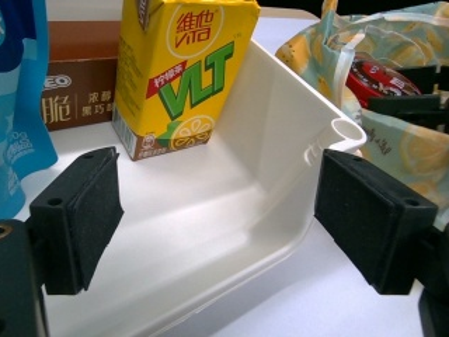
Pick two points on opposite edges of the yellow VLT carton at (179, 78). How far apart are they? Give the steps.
Actual size ≈ 7.3 cm
Opposite edges: (116, 73), (231, 83)
Size in pixels = √((231 - 116)² + (83 - 73)²) = 115 px
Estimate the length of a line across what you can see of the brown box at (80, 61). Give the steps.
Actual size ≈ 7.2 cm
Opposite edges: (75, 125), (84, 21)
Size in pixels = √((84 - 75)² + (125 - 21)²) = 104 px
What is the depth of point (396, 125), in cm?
17.6
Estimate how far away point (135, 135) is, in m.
0.19
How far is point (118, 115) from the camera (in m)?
0.21
